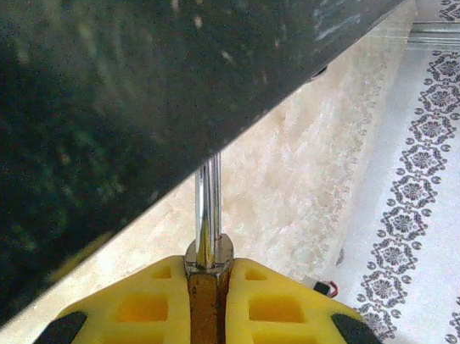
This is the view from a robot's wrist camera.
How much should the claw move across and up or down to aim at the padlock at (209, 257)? The planar move that aligns the end effector with the padlock at (209, 257) is 0.0 cm to the right and 1.1 cm up.
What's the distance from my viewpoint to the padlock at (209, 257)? The distance between the lens and the padlock at (209, 257) is 8.5 cm.
